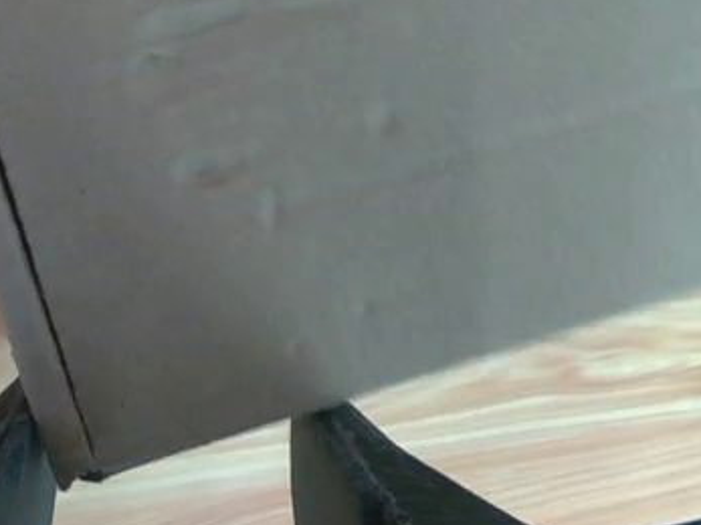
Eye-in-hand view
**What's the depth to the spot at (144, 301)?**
Estimated at 11.4 centimetres.

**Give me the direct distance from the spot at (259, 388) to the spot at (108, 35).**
It comes to 5.2 centimetres.

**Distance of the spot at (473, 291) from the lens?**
Roughly 12.7 centimetres.

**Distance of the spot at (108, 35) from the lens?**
It's roughly 11.0 centimetres from the lens.

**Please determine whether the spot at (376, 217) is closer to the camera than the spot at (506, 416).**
Yes.

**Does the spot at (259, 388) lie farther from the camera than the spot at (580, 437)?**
No.

